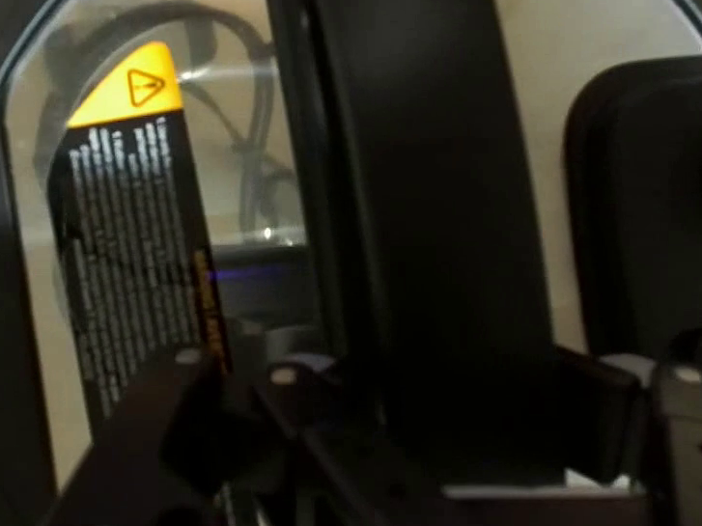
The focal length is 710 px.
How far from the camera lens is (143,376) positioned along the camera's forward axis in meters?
0.119

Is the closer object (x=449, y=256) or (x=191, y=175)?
(x=449, y=256)

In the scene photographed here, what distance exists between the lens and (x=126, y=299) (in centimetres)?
17.5

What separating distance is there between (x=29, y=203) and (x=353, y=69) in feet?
0.311

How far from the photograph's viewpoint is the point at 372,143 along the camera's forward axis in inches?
5.09

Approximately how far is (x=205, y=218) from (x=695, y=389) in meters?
0.112

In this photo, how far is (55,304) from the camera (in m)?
0.175

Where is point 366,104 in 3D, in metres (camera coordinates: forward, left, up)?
(0.129, -0.003, 0.029)

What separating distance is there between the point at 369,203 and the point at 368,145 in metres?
0.011

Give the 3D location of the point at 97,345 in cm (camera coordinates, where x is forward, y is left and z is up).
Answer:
(17.5, 6.4, -2.1)

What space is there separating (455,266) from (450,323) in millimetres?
11

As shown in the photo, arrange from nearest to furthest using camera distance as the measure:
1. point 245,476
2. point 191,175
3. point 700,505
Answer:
point 700,505 < point 245,476 < point 191,175

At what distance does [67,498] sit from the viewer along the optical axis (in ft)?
0.298

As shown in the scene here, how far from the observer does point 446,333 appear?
0.131 meters

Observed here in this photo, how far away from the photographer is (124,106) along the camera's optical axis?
0.172m

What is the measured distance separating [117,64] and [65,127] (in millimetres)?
20

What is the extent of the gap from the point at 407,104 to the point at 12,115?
0.103 m

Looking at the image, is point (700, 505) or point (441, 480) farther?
point (441, 480)

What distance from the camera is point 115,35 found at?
17.0 cm

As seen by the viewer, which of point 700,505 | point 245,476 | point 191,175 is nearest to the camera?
point 700,505

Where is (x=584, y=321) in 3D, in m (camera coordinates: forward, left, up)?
(0.154, -0.050, -0.013)

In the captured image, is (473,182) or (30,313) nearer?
(473,182)

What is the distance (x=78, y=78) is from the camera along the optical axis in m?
0.172
